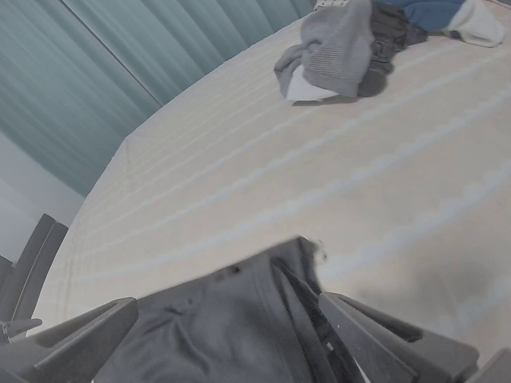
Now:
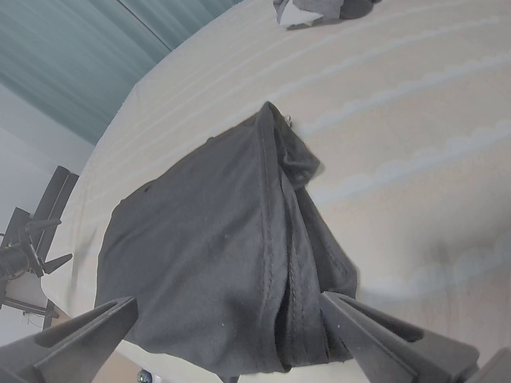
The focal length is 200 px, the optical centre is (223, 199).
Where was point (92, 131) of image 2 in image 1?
[80, 180]
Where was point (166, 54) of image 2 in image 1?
[156, 109]
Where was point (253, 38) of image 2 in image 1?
[254, 109]
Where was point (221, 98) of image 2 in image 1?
[227, 192]
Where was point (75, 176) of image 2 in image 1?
[61, 228]
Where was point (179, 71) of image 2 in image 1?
[172, 135]
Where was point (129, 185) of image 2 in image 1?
[123, 280]
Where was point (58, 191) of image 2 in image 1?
[42, 241]
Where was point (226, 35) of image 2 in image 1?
[221, 99]
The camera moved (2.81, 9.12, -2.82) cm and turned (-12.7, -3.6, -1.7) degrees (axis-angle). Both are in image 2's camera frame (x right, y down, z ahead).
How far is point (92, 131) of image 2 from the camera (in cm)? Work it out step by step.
In image 1: (80, 180)
Lens distortion: too large to triangulate
Estimated depth ≈ 203.1 cm
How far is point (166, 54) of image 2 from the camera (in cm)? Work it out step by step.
In image 1: (156, 109)
Lens distortion: too large to triangulate
Estimated depth ≈ 132.8 cm
